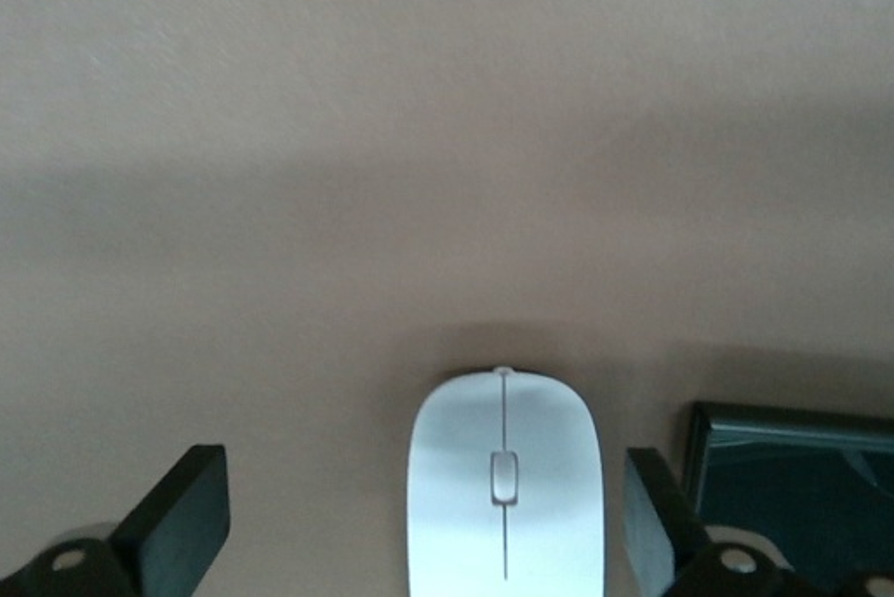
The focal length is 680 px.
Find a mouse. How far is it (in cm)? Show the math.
Pixel: (507, 502)
Edge pixels: (407, 504), (602, 504)
Apparent size = 602 − 407 = 195 px
Real size ≈ 5.6 cm
Distance from the camera = focal length × real size / apparent size = 680 × 5.6 / 195 = 19.5 cm
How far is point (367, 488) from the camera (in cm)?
21.8
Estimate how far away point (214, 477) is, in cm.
14.3
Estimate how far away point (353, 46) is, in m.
0.191
